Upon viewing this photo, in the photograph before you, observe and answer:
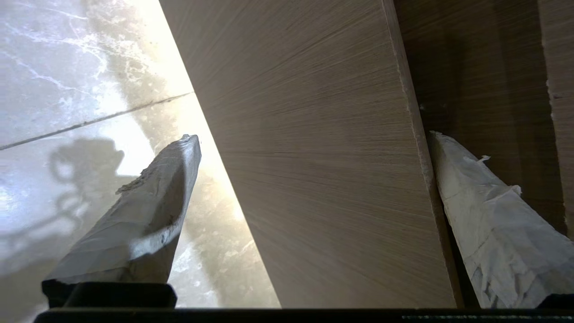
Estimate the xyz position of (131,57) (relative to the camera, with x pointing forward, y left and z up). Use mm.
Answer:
(394, 214, 144)

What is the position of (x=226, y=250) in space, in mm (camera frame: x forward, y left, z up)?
(472, 100, -144)

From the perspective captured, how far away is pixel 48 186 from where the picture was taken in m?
0.37

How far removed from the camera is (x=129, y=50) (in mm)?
393

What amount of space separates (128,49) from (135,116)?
9.1 centimetres

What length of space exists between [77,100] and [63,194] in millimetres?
124

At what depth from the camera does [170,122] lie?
16.49 inches

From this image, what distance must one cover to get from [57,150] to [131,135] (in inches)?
3.48

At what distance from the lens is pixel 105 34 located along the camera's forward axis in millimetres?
380

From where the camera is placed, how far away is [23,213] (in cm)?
36.0

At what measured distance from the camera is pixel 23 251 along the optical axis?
36.2 cm

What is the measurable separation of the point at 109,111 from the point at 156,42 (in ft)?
0.38

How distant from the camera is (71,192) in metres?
0.38

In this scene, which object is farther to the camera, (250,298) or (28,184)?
(250,298)

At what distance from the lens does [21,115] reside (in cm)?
35.3

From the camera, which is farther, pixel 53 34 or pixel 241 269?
pixel 241 269

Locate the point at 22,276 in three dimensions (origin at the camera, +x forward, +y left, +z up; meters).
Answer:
(0.361, 0.333, -0.143)

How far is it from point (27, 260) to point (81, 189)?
0.11 metres

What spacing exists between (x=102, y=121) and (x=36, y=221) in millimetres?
150

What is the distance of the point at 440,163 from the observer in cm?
10.3

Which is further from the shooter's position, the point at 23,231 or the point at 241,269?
the point at 241,269
